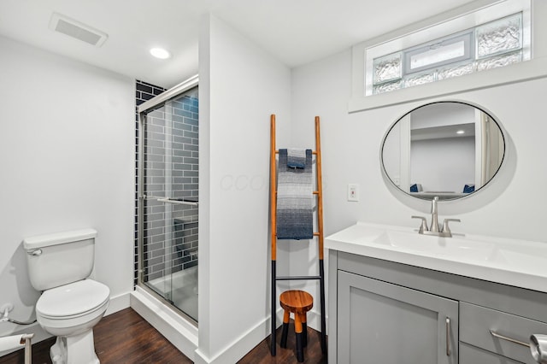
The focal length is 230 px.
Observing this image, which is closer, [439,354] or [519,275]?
[519,275]

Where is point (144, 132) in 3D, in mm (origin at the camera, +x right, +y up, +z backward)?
(-1275, 487, -2295)

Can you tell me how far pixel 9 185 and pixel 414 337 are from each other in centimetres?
262

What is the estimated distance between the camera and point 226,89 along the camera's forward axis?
58.0 inches

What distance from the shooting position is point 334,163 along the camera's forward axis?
1.83 m

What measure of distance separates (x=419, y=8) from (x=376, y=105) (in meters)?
0.56

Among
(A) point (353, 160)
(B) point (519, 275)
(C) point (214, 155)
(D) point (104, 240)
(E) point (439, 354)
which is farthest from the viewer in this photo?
(D) point (104, 240)

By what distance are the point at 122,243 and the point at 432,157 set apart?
2648 millimetres

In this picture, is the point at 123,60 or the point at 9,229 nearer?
the point at 9,229

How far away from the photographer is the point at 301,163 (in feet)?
5.72

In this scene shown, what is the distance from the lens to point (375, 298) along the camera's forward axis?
45.0 inches

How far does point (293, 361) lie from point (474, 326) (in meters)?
1.11

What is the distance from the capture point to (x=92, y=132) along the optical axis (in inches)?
78.2

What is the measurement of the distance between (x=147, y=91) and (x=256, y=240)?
74.1 inches

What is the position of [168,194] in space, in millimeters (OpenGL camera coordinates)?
(-943, -112, -2086)

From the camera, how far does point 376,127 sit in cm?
163

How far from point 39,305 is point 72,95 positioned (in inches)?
60.8

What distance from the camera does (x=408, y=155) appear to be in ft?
4.99

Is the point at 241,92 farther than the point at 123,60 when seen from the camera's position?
No

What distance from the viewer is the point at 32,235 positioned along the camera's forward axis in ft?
5.57

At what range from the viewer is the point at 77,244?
70.5 inches

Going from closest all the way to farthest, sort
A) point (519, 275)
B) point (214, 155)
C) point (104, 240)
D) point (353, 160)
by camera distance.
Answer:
point (519, 275) → point (214, 155) → point (353, 160) → point (104, 240)

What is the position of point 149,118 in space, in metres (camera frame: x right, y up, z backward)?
(-1.20, 0.62, -2.25)
